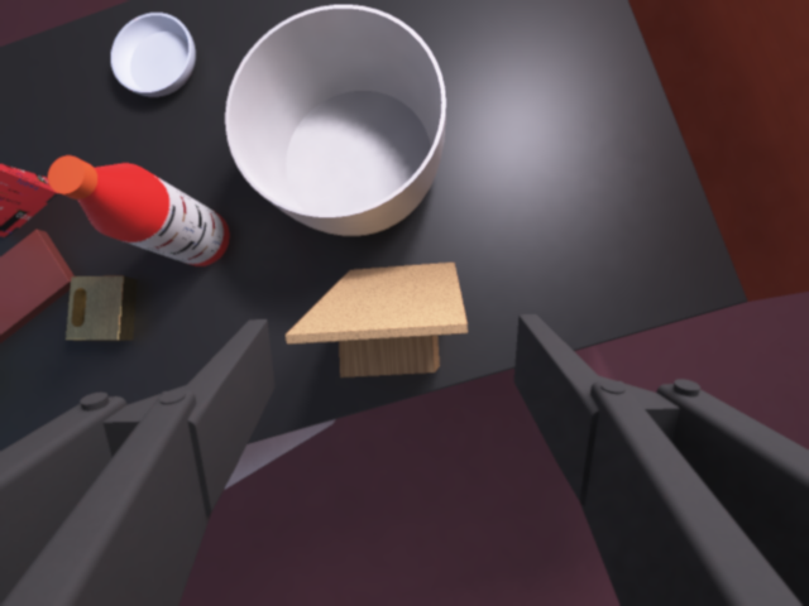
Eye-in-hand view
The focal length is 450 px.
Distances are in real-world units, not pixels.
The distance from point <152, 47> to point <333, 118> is 25 cm.
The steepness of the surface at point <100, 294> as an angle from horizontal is 0 deg.
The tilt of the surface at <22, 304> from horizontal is 0 deg.
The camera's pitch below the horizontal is 82 deg.
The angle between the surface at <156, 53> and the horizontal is 0 deg.
